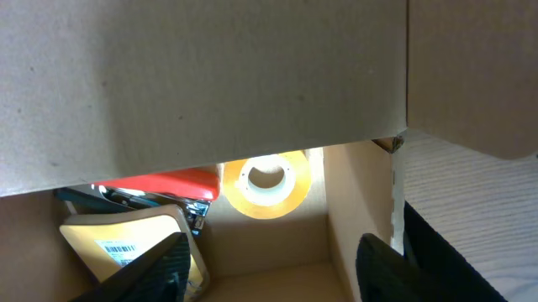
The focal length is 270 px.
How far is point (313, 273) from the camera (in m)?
0.207
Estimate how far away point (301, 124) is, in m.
0.077
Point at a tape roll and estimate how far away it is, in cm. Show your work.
Location: (264, 204)
Opposite edges: (225, 194), (310, 180)
Span in the image = sqrt((310 - 225)^2 + (194 - 180)^2) = 86 px
Real span ≈ 5.5 cm
Distance from the camera = focal length * real span / span in the image = 270 * 5.5 / 86 = 17.3 cm
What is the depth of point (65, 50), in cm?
6.7
